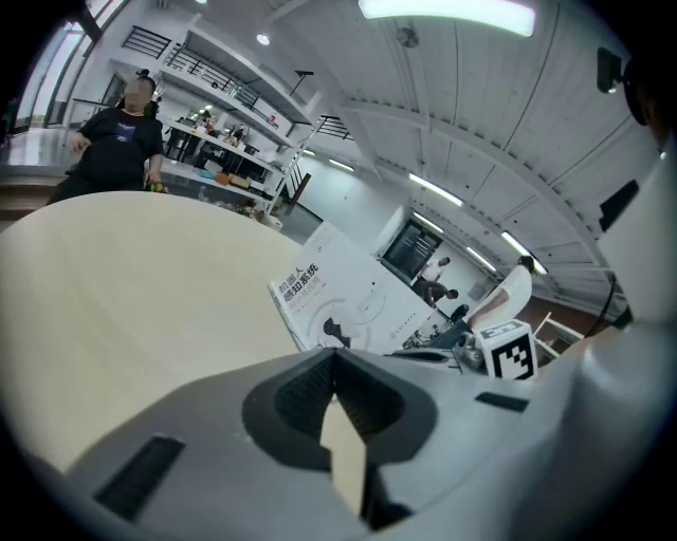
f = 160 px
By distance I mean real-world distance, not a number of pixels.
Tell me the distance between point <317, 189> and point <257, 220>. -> approx. 4.01 m
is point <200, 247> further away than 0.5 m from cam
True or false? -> false
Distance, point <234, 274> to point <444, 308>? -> approx. 6.58 m
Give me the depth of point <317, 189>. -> approx. 5.34 m
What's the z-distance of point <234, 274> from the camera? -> approx. 0.30 m
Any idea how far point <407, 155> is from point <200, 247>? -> approx. 3.97 m
